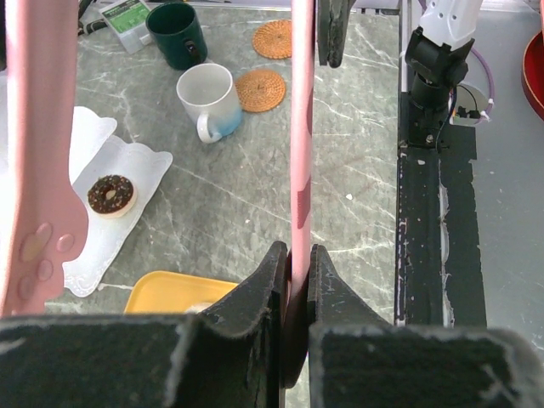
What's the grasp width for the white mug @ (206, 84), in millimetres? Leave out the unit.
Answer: 81
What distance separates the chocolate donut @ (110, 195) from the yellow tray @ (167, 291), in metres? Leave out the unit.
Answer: 0.178
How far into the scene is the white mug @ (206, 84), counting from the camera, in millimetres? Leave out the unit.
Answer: 596
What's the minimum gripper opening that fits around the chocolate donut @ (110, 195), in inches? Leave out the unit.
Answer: 2.8
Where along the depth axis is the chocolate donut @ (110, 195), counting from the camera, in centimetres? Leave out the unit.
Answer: 55.9
